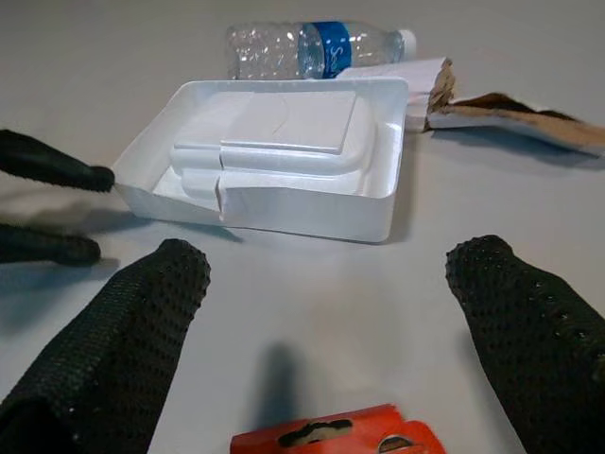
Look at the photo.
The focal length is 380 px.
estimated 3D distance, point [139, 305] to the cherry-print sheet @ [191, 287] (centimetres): not in the image
Euclidean the tray @ [284, 152]–point [65, 272] (centimetres): 12.4
can see the red packet: true
